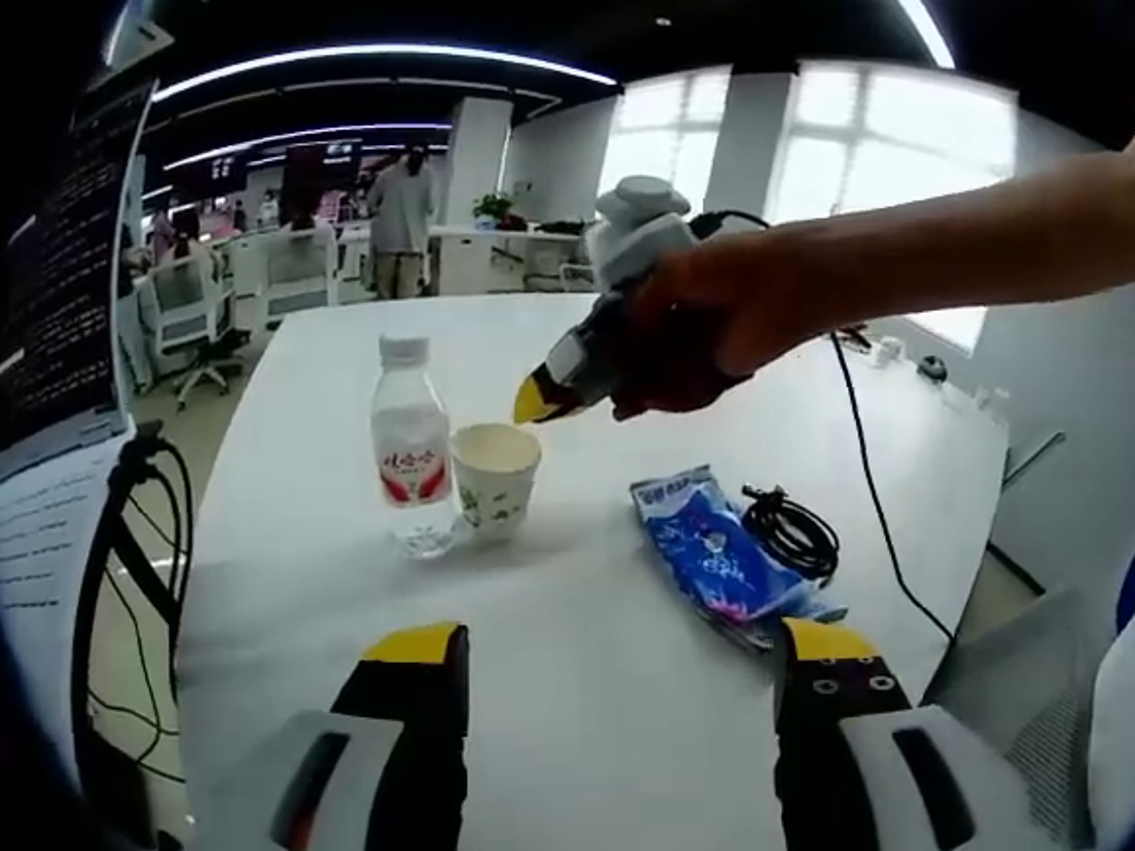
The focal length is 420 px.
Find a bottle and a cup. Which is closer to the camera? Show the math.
Bottle: at (409, 419), depth ≈ 23.3 cm
Cup: at (497, 458), depth ≈ 30.7 cm
Comparison: 23.3 < 30.7
Closer to the camera: bottle
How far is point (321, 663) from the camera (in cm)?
19.5
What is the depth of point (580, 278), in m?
3.110
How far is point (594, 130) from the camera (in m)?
4.105
